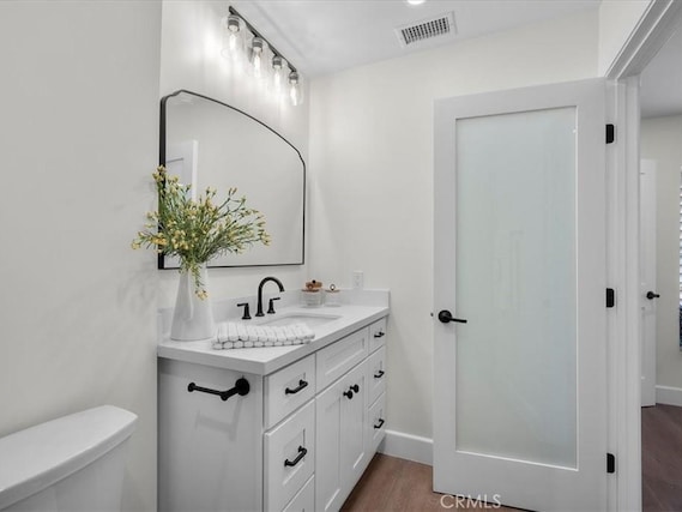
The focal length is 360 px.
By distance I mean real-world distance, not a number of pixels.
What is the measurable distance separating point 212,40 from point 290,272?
1328mm

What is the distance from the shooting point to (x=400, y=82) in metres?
2.30

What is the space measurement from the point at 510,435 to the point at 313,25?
95.4 inches

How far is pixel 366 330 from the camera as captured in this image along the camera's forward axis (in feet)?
6.39

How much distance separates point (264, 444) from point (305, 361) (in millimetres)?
308

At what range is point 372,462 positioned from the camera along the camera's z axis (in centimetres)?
218

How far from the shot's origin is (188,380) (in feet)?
4.04

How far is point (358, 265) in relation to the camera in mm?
2382

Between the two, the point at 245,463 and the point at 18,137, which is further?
the point at 245,463

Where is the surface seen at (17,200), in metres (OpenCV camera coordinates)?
(-0.80, -0.14, 0.87)

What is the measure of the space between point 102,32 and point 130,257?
680 millimetres

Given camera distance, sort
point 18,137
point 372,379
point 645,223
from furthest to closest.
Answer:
point 645,223
point 372,379
point 18,137

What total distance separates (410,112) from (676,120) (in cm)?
247

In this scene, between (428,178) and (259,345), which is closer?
(259,345)

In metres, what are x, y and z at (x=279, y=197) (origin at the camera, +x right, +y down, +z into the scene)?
(-0.38, -0.36, 2.21)

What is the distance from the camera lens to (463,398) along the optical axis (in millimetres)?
1907

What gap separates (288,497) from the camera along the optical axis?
1.20m

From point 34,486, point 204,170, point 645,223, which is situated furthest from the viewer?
point 645,223

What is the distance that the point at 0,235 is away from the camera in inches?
33.2

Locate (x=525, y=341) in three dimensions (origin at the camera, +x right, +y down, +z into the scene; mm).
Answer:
(925, 427, 1823)

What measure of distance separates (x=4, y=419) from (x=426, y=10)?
235cm

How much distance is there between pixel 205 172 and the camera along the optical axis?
164cm
